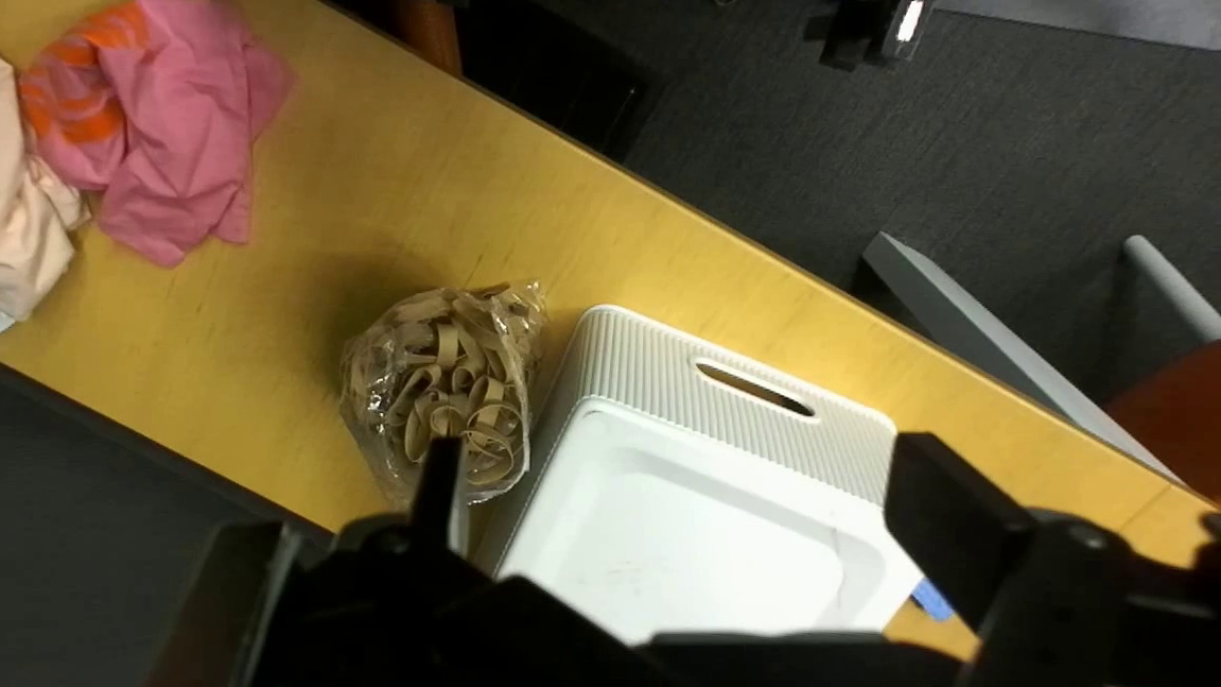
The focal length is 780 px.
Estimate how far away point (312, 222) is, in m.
0.661
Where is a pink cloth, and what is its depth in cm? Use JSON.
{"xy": [153, 91], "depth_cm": 59.3}
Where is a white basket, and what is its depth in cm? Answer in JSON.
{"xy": [691, 516], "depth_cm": 54.8}
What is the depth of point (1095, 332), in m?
1.315
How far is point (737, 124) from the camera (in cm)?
124.5
